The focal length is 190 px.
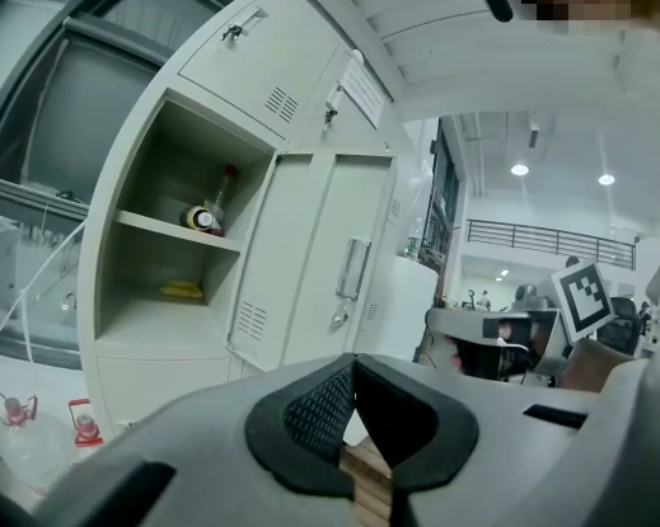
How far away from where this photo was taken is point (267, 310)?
1.121 ft

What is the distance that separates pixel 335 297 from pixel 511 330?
0.23 metres

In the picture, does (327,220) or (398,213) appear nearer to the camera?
(327,220)

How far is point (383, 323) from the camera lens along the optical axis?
836 mm

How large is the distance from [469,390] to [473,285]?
6814 mm

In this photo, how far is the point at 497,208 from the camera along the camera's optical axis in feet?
15.51

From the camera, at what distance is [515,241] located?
439.0 centimetres

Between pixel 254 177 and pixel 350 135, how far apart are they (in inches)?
11.96

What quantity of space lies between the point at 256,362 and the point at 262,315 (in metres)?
0.09

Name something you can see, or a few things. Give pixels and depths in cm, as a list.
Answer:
- bottle [206, 216]: 42.1 cm

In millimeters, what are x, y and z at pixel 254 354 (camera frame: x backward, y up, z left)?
(-344, -175, 146)

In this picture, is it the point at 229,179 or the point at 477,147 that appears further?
the point at 477,147

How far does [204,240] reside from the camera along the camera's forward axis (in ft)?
1.08

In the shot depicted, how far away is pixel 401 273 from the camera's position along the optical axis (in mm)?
831

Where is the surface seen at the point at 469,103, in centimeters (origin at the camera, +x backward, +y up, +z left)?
(-98.4, 126.0, -105.1)

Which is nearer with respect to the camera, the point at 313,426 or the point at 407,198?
the point at 313,426

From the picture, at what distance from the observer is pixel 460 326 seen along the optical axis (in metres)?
0.15

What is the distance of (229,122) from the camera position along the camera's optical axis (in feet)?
0.97
